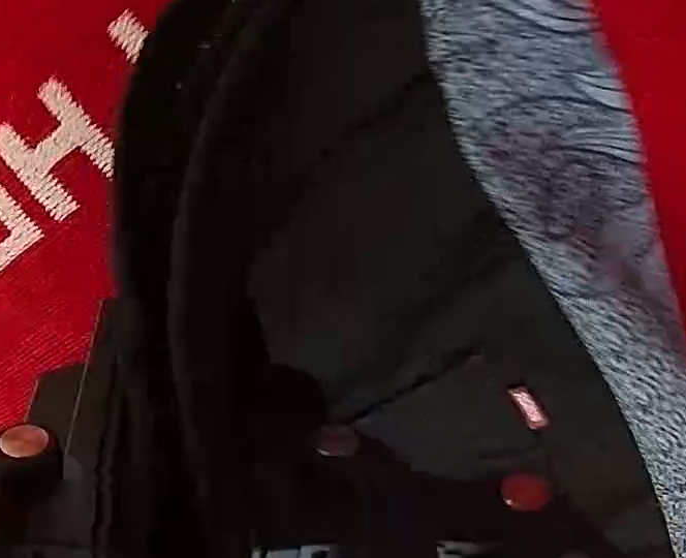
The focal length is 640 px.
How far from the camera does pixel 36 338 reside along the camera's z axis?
209 millimetres

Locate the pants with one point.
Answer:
(292, 240)

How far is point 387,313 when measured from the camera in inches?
7.43

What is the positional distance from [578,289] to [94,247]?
0.154 meters

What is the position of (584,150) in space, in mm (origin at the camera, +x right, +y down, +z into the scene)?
(73, -34, 178)

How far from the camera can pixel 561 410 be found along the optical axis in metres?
0.204

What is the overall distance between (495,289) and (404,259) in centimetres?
3.0

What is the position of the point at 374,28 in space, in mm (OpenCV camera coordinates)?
(10, -65, 159)

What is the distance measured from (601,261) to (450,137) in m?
0.063

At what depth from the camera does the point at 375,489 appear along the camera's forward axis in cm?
8.4

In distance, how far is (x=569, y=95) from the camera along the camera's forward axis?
0.563 feet

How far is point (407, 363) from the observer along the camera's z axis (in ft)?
0.640

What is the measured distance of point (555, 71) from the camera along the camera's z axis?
169 mm

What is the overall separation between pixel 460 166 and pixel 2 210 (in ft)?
0.487

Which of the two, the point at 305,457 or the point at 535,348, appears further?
the point at 535,348

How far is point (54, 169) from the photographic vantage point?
0.186m

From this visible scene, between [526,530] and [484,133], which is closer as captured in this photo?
[526,530]
